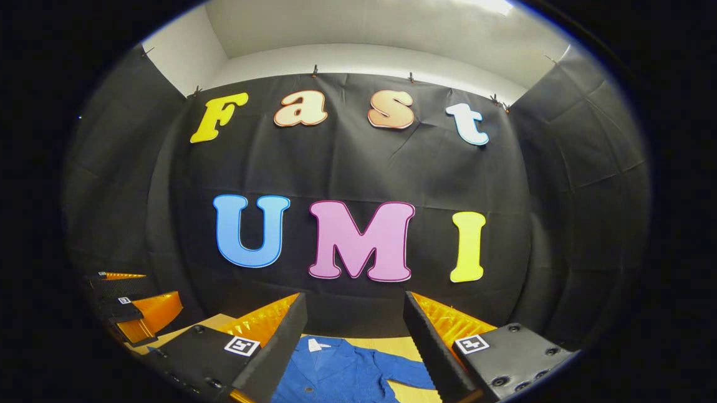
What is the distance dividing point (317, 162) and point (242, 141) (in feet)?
1.172

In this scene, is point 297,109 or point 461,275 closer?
point 461,275

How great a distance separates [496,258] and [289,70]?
4.964ft

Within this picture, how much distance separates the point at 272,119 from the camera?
759 mm

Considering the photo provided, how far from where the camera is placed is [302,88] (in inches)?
32.22

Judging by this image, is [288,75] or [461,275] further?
[288,75]

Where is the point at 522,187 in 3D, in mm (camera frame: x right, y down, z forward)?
(806, -90, 735)

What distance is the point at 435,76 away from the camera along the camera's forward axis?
3.194 ft

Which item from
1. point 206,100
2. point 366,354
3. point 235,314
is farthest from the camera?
point 206,100

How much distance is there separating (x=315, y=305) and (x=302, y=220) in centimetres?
37.6

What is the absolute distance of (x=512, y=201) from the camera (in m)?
0.716

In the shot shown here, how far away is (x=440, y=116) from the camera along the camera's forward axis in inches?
32.48

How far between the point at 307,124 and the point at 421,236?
0.689 meters

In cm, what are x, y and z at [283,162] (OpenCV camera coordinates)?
(-29.7, -17.9, 74.0)

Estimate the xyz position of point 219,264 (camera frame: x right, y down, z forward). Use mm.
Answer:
(-579, 293, 647)

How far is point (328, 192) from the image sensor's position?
2.371 ft

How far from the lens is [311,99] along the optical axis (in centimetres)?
80.9

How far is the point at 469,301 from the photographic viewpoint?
0.629 meters

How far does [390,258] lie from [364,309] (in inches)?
10.01

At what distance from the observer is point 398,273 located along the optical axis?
65.1 centimetres

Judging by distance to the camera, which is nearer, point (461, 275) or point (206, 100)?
point (461, 275)

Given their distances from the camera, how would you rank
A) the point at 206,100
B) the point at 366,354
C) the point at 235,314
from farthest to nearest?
1. the point at 206,100
2. the point at 235,314
3. the point at 366,354

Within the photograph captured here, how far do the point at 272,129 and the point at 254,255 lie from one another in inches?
23.61
